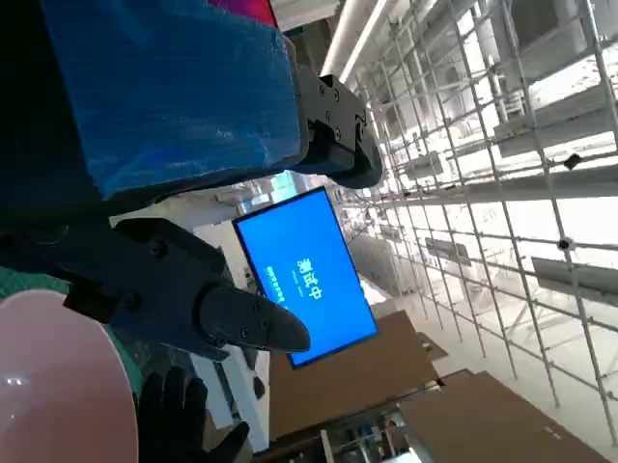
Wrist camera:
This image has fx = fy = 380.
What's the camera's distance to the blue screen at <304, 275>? 4.7 feet
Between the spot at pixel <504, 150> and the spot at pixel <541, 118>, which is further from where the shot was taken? the spot at pixel <504, 150>
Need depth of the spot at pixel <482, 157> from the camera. 12.1 feet
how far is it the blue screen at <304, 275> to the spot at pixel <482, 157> 9.8 feet
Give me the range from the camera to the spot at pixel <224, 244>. 4.9 feet
